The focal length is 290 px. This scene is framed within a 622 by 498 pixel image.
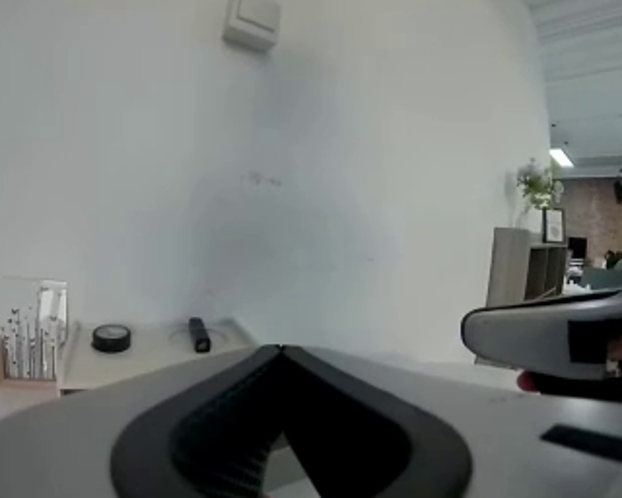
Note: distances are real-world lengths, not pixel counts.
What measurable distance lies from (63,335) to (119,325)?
0.262ft

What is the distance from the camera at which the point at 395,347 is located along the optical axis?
2.397 ft

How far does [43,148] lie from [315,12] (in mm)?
541

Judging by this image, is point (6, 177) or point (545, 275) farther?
point (545, 275)

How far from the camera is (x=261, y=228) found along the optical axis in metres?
0.476

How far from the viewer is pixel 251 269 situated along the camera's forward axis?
476 mm

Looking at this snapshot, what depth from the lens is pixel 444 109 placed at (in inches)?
29.70

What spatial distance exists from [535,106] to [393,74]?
1336mm

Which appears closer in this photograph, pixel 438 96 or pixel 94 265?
pixel 94 265

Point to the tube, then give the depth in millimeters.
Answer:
(201, 335), 366 millimeters

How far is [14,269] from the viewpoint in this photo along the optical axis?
27.4cm

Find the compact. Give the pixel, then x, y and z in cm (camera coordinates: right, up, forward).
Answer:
(109, 339), at (-23.8, -11.7, 30.7)

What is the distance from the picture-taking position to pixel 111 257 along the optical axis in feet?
1.147

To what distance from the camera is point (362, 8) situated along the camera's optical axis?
0.542 m

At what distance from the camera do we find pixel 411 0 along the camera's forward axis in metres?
0.641

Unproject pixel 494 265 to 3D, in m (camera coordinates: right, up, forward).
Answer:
(0.679, -0.075, 1.020)

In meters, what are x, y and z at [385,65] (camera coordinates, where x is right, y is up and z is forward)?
(0.185, 0.423, 0.600)

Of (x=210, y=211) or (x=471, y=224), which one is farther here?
(x=471, y=224)

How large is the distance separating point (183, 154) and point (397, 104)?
1.672 feet
